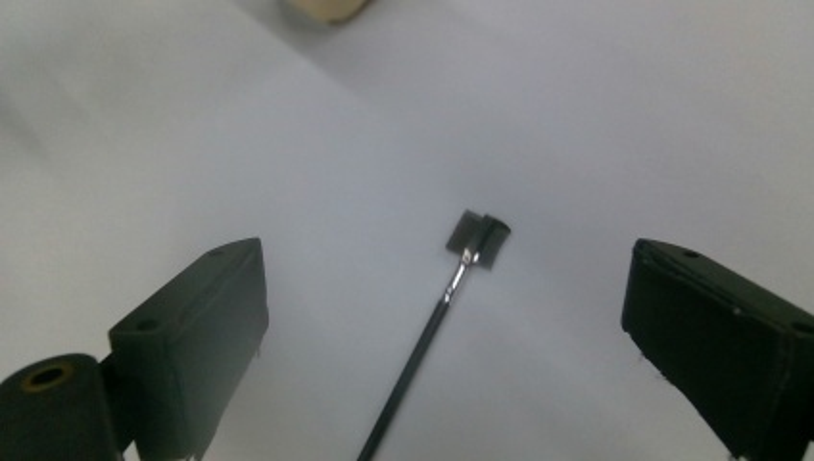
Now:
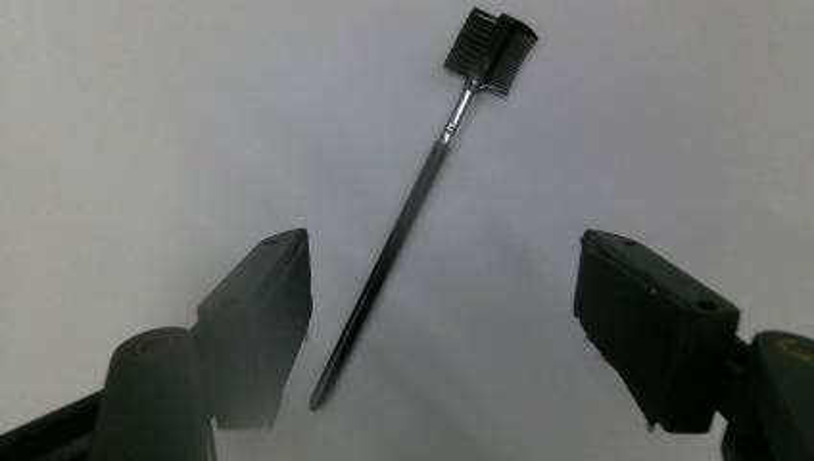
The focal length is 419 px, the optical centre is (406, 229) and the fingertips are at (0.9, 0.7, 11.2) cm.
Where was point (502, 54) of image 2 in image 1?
[486, 241]
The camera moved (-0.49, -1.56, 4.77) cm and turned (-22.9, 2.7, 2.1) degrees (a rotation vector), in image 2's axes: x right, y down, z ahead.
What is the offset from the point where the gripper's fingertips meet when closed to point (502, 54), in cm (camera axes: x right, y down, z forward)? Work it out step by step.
In image 1: (486, 241)
Lens distortion: small
Corrected for the turn = (486, 241) rotated by (22.9, -2.7, -2.1) degrees = (468, 64)
Parallax in x = 468 - 502 = -34 px
Pixels from centre = 468 - 406 = 62 px
Depth = (focal length × move right - pixels from centre × move ahead) / parallax = (419 × (-0.49) - 62 × 4.77) / (-34) = (-205.31 - 295.74) / (-34) = -501.05 / (-34) = 14.7 cm
Right of the camera = (x - centre x) × depth / focal length = (502 - 406) × 14.7 / 419 = 3.4 cm
Down from the camera = (y - centre y) × depth / focal length = (54 - 229) × 14.7 / 419 = -6.1 cm
From the fingertips = (right, down, depth) - fingertips = (3.4, -6.1, 14.7) - (0.9, 0.7, 11.2) = (2.5, -6.8, 3.5) cm
If I closed now, would that point be between the fingertips? no
